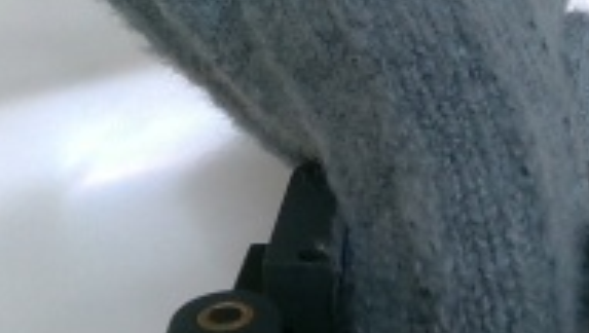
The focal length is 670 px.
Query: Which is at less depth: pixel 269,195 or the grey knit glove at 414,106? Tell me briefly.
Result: The grey knit glove at 414,106 is closest.
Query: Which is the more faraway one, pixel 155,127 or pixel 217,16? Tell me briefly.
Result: It would be pixel 155,127.
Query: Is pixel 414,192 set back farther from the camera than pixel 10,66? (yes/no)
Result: No
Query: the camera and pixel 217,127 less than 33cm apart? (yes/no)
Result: Yes
